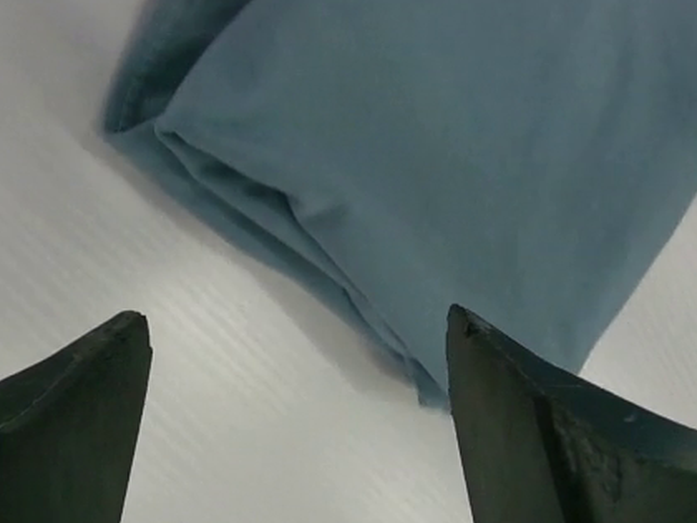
farther from camera: pixel <32, 467> or pixel <473, 127>?
Pixel <473, 127> is the more distant one.

If I'm looking through this camera, how far away is pixel <689, 488>?
Roughly 5.9 cm from the viewpoint.

How far away from the viewer does pixel <299, 136> sit?
24.0 cm, roughly.

What distance is pixel <621, 487> from the camera at?
7.1 cm, roughly.

What distance separates pixel <369, 206> from the camera?
Around 25.8 cm.

What's the z-distance of pixel <478, 470> from the camera?
Looks like 12.4 cm.

Taking depth into account, what's the distance between pixel <689, 488> and pixel <32, 467>?
Roughly 7.5 cm in a straight line.

